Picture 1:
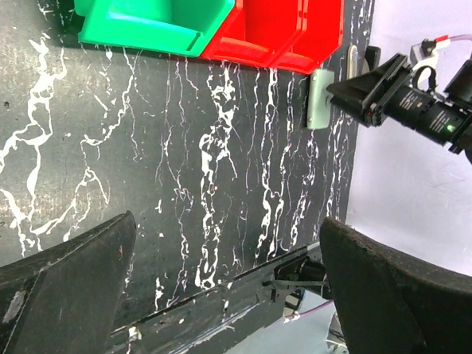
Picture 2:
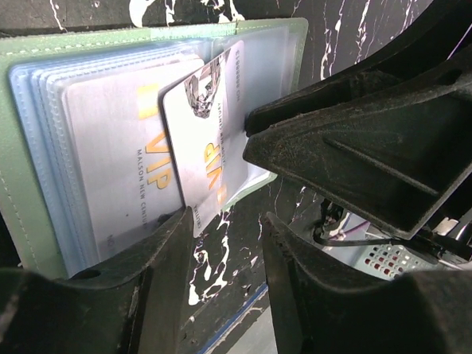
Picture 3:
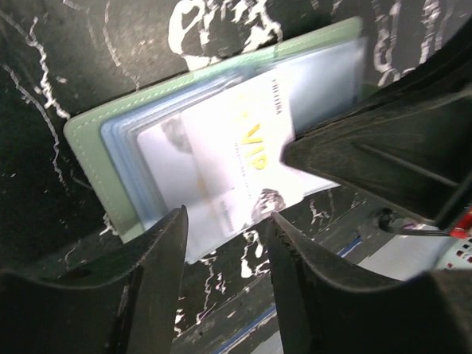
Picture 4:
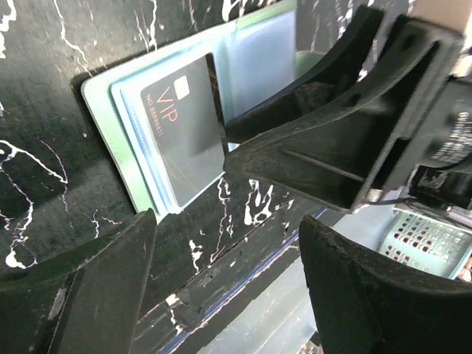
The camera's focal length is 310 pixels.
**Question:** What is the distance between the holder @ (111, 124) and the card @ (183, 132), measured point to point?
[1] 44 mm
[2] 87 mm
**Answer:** [1] 44 mm

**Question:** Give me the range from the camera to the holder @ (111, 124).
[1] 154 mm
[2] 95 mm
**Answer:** [1] 154 mm

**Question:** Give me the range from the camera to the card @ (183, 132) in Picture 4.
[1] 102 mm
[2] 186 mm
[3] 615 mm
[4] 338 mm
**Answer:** [2] 186 mm

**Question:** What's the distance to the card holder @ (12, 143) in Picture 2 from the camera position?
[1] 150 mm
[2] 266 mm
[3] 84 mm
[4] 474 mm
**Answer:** [3] 84 mm

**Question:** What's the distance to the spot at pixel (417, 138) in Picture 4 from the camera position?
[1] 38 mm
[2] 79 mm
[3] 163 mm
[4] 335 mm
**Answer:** [3] 163 mm

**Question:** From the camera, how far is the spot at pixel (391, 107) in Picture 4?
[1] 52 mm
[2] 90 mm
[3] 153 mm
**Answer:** [3] 153 mm

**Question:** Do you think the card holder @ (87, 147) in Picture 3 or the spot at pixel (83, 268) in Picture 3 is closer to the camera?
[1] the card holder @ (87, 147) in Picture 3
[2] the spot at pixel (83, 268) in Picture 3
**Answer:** [2] the spot at pixel (83, 268) in Picture 3

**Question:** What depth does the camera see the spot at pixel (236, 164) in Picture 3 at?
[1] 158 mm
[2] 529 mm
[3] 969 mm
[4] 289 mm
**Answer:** [1] 158 mm

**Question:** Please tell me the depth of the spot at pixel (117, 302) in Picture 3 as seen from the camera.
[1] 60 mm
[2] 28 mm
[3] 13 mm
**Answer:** [1] 60 mm

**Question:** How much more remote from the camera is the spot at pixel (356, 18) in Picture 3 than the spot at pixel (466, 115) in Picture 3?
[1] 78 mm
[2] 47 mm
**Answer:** [2] 47 mm

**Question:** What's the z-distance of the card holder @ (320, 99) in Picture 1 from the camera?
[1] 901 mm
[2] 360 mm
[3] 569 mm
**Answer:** [3] 569 mm

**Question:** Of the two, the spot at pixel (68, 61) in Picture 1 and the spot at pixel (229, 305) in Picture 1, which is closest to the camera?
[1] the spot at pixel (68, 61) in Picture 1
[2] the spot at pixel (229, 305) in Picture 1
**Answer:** [1] the spot at pixel (68, 61) in Picture 1

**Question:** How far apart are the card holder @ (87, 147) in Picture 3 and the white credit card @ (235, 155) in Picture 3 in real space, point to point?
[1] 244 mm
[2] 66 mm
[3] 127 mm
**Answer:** [2] 66 mm

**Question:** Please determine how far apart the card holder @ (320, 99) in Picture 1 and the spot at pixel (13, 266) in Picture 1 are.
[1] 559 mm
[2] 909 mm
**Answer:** [1] 559 mm

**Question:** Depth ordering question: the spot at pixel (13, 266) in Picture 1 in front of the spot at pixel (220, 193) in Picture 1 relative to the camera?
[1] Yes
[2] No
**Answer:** [1] Yes

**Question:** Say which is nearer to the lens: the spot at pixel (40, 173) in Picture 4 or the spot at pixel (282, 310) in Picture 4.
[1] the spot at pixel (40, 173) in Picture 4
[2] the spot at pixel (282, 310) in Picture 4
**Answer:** [1] the spot at pixel (40, 173) in Picture 4

